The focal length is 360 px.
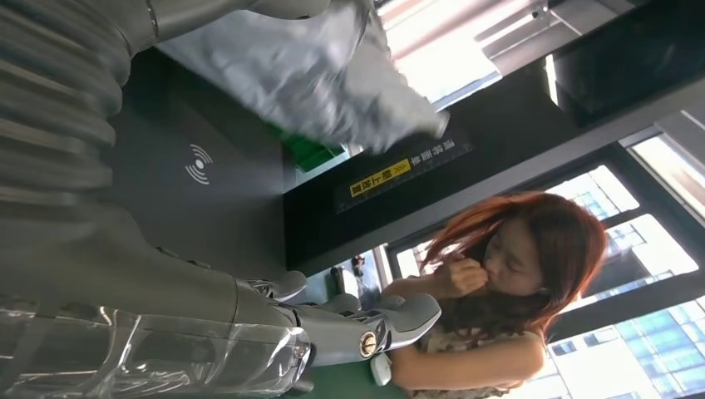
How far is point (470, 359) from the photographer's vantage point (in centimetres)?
56.3

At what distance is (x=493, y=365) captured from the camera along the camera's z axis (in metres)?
0.554

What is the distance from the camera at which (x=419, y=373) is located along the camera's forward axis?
560mm

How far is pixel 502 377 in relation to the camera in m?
0.550
